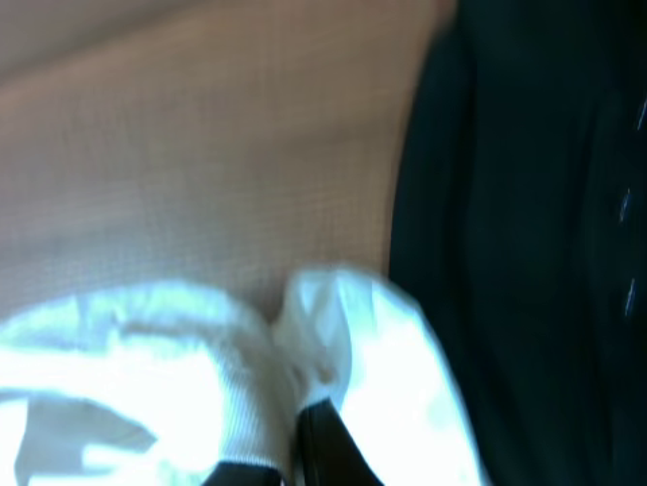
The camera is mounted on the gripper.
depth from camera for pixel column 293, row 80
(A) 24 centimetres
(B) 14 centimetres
A
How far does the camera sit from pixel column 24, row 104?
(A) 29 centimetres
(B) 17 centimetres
A
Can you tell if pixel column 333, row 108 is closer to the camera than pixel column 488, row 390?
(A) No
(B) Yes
A
